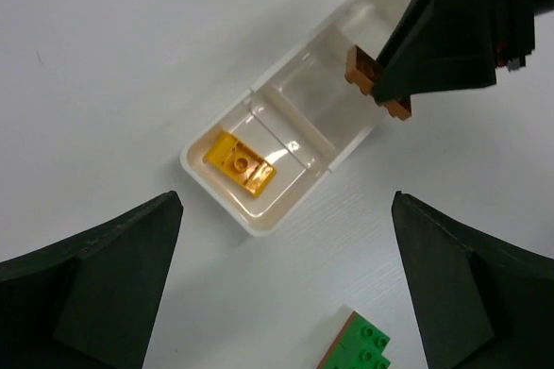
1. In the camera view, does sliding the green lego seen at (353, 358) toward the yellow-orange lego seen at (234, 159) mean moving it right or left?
left
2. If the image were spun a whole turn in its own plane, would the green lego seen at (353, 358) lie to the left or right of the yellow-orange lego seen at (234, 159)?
right
